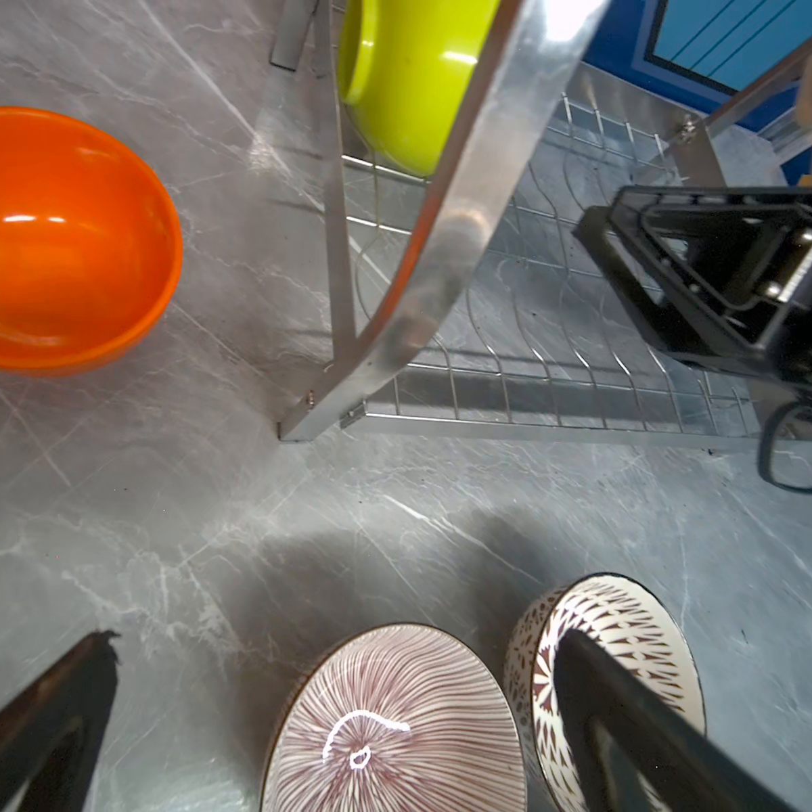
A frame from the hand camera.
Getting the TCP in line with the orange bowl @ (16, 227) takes 146mm to the left and 60mm up.
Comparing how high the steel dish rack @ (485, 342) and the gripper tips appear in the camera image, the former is higher.
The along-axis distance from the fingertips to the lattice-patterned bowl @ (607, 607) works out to 117mm.
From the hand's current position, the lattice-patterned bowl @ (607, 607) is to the right.
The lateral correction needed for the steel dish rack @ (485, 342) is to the right.
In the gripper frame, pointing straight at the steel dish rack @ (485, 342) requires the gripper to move down.
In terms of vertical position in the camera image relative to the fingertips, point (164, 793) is further down.
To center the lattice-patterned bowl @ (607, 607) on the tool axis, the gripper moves 152mm to the right and 127mm down.
